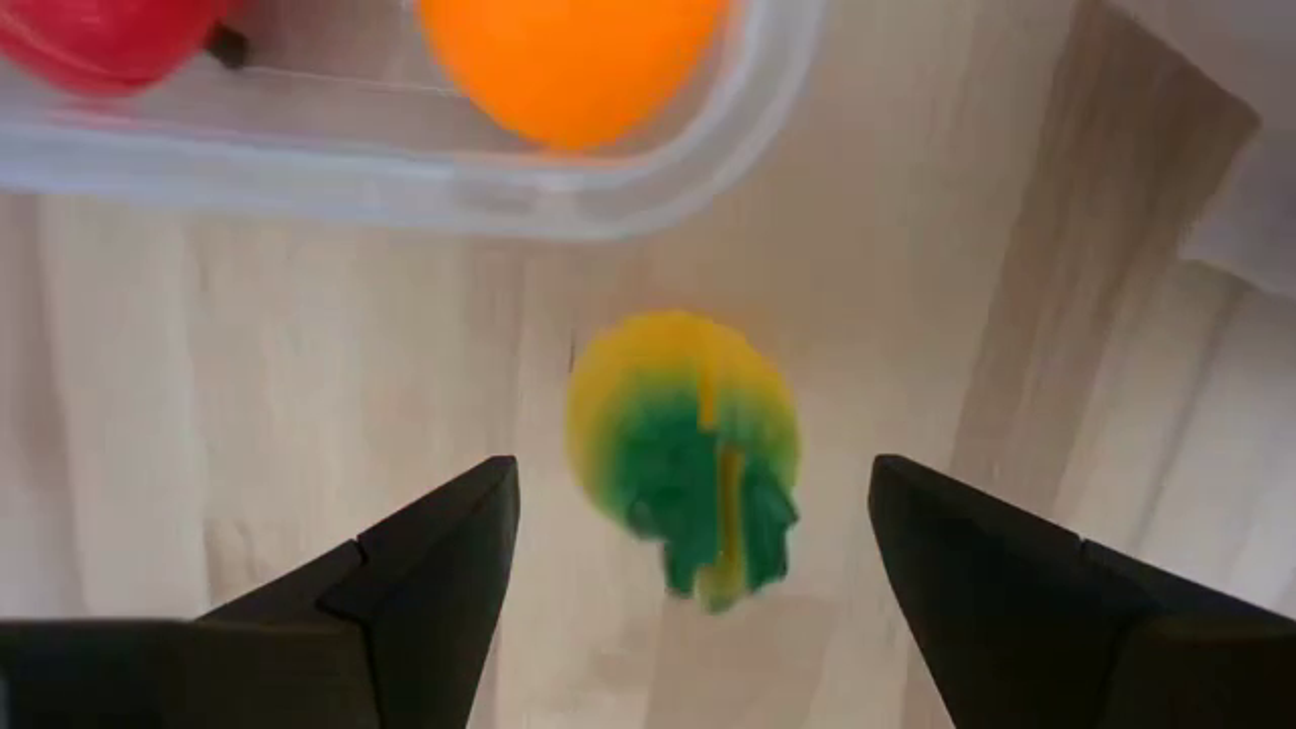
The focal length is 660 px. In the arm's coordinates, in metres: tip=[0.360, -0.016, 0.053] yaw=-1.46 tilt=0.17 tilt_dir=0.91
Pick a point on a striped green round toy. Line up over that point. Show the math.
Striped green round toy: pixel (725, 472)
Spot straight below the gripper: (705, 482)
Gap right in the image ≈ 0.004 m
Gap up in the image ≈ 0.005 m
Image right, in the arm's axes = (cos(yaw), sin(yaw)) = (cos(-1.46), sin(-1.46)) = (0.111, -0.994)
Image up, in the arm's axes = (-sin(yaw), cos(yaw)) = (0.994, 0.111)
Move = gap right × image right + gap up × image up = 0.004 × (0.111, -0.994) + 0.005 × (0.994, 0.111) = (0.005, -0.003) m
Target = tip + move = (0.360, -0.016) + (0.005, -0.003) = (0.365, -0.019) m
Distance to move = √(0.005² + (-0.003)²) = 0.006 m
Already lined up (within 0.02 m)? 0.006 < 0.02, so yes
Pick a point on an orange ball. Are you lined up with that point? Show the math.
Orange ball: pixel (570, 67)
Spot straight below the gripper: (705, 482)
Gap right in the image ≈ -0.023 m
Gap up in the image ≈ 0.066 m
Image right, in the arm's axes = (cos(yaw), sin(yaw)) = (cos(-1.46), sin(-1.46)) = (0.111, -0.994)
Image up, in the arm's axes = (-sin(yaw), cos(yaw)) = (0.994, 0.111)
Move = gap right × image right + gap up × image up = -0.023 × (0.111, -0.994) + 0.066 × (0.994, 0.111) = (0.063, 0.030) m
Target = tip + move = (0.360, -0.016) + (0.063, 0.030) = (0.423, 0.014) m
Distance to move = √(0.063² + 0.030²) = 0.070 m
Lined up (within 0.02 m)? 0.070 ≥ 0.02, so no
